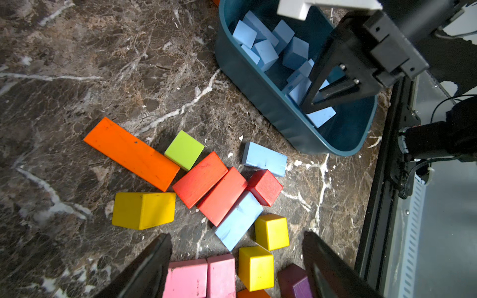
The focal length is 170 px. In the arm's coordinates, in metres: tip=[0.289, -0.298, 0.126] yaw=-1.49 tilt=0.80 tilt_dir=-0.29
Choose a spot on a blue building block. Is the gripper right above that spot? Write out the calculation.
Blue building block: at (244, 213)
Where the gripper would land: (204, 217)
Offset right in the picture ≈ 0.047 m
Offset up in the picture ≈ 0.001 m
Picture right, in the arm's axes = (cos(yaw), sin(yaw)) = (cos(-1.49), sin(-1.49)) = (0.081, -0.997)
Picture up, in the arm's axes = (-sin(yaw), cos(yaw)) = (0.997, 0.081)
Move = offset right * picture right + offset up * picture up = 0.047 * (0.081, -0.997) + 0.001 * (0.997, 0.081) = (0.005, -0.047) m
New position = tip + move = (0.289, -0.298) + (0.005, -0.047) = (0.294, -0.345) m
Distance to move = sqrt(0.005^2 + (-0.047)^2) = 0.047 m
Lined up (within 0.02 m)? 0.047 >= 0.02, so no
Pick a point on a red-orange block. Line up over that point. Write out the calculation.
Red-orange block: at (108, 138)
Where the gripper would land: (204, 217)
Offset right in the picture ≈ -0.097 m
Offset up in the picture ≈ 0.073 m
Picture right, in the arm's axes = (cos(yaw), sin(yaw)) = (cos(-1.49), sin(-1.49)) = (0.081, -0.997)
Picture up, in the arm's axes = (-sin(yaw), cos(yaw)) = (0.997, 0.081)
Move = offset right * picture right + offset up * picture up = -0.097 * (0.081, -0.997) + 0.073 * (0.997, 0.081) = (0.065, 0.103) m
New position = tip + move = (0.289, -0.298) + (0.065, 0.103) = (0.354, -0.195) m
Distance to move = sqrt(0.065^2 + 0.103^2) = 0.122 m
Lined up before moving (within 0.02 m)? 0.122 >= 0.02, so no
